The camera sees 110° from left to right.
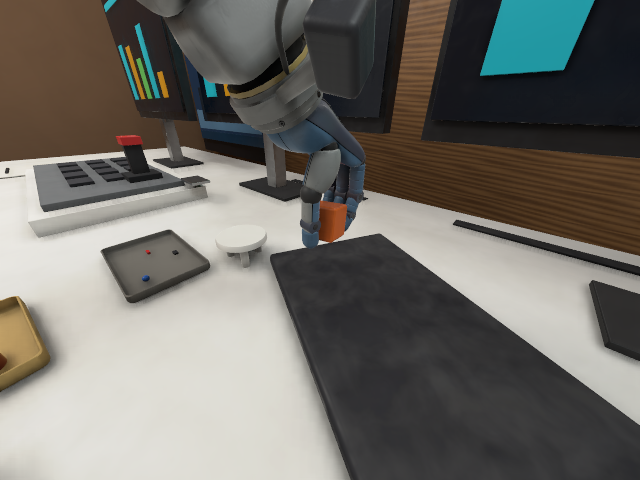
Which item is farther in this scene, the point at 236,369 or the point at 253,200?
the point at 253,200

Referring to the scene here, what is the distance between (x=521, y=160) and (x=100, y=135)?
3.11m

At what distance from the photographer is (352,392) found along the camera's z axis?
240 millimetres

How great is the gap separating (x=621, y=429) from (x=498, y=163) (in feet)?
3.71

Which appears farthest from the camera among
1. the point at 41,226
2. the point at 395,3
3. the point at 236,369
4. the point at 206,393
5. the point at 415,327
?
the point at 41,226

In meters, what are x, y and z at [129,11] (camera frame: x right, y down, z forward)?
(-0.858, -1.029, 1.015)

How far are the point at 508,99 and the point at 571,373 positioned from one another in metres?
0.38

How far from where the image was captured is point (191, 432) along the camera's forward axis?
8.97 inches

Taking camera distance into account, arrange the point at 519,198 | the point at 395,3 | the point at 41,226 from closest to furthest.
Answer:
the point at 395,3
the point at 41,226
the point at 519,198

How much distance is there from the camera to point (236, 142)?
209.7cm

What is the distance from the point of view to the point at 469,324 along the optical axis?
0.32 m

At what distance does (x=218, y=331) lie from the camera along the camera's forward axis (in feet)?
1.09

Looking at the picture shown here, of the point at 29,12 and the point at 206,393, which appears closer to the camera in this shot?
the point at 206,393

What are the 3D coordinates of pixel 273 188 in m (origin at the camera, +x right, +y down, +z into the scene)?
(-0.187, -0.207, 0.907)

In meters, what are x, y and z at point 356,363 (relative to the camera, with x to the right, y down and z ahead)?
(0.043, 0.147, 0.267)

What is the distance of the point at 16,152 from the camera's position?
173.1 cm

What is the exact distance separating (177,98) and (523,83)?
1.23 m

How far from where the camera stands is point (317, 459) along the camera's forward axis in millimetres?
212

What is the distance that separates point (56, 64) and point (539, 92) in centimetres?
296.0

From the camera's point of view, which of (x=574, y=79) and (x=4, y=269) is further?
(x=4, y=269)

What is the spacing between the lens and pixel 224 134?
218.3cm

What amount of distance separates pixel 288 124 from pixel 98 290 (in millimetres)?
485

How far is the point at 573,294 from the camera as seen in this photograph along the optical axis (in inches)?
16.29
